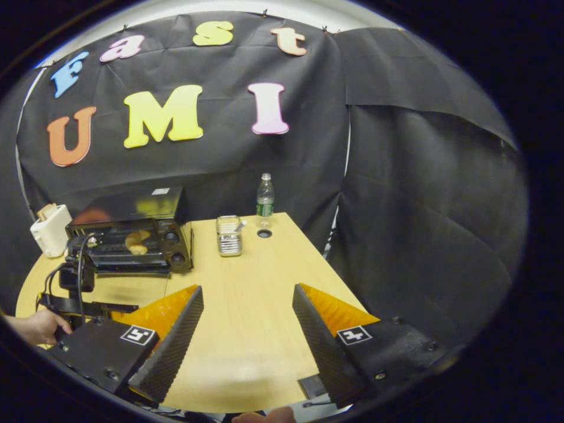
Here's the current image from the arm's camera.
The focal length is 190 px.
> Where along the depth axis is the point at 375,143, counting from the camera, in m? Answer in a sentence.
The point at 375,143 sits 0.739 m from the camera.
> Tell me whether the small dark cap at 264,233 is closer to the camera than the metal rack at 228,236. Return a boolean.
False
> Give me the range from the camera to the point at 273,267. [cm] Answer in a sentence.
The point at 273,267 lies at roughly 53.8 cm from the camera.
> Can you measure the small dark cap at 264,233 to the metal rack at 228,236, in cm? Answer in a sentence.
The vector from the small dark cap at 264,233 to the metal rack at 228,236 has a length of 17.6 cm.
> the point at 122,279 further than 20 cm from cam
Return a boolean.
True
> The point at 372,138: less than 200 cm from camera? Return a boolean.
True
